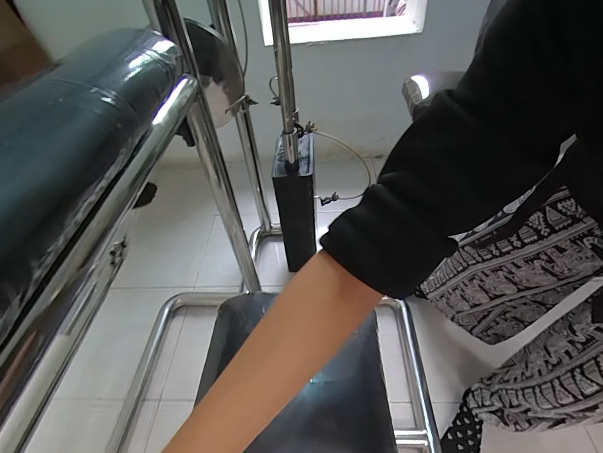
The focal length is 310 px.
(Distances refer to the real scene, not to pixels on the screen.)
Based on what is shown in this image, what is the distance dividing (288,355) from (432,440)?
31.55 inches

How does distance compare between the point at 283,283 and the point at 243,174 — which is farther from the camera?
the point at 243,174

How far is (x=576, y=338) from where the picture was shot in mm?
514

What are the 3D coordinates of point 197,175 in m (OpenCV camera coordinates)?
(-0.454, -0.222, 1.356)

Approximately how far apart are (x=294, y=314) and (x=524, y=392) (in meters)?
0.666

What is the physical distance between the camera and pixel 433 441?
790 mm

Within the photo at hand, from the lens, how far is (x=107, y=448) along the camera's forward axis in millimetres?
861

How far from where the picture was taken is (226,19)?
1.091m

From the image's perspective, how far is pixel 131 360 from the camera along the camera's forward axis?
1.047 metres

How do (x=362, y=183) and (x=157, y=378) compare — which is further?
(x=362, y=183)

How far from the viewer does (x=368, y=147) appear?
1.551m

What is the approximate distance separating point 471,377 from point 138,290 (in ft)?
3.963

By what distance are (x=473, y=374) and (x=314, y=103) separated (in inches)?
45.31

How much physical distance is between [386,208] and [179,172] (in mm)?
1257

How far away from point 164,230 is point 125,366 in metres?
0.550

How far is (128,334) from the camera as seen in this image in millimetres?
1076

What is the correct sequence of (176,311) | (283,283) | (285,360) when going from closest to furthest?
(285,360), (176,311), (283,283)

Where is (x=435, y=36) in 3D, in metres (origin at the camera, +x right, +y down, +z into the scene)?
(0.502, -0.708, 1.157)

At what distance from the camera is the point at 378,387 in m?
0.470

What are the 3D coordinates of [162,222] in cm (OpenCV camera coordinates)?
(-60.1, -1.9, 134.3)

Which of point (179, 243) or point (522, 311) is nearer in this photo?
point (522, 311)

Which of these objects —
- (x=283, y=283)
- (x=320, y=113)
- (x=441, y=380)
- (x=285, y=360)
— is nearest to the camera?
(x=285, y=360)

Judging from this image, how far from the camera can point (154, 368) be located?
3.220 feet
